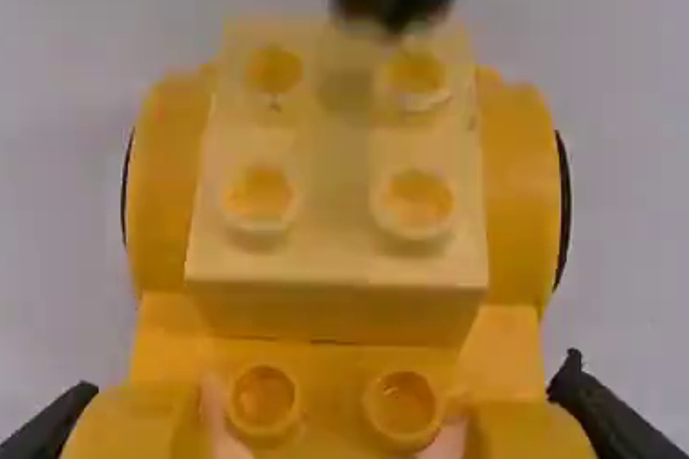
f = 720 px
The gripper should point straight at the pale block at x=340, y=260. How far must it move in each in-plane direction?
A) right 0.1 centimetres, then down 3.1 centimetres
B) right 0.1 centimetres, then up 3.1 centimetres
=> B)
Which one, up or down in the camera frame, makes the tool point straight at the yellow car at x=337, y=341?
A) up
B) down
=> A)
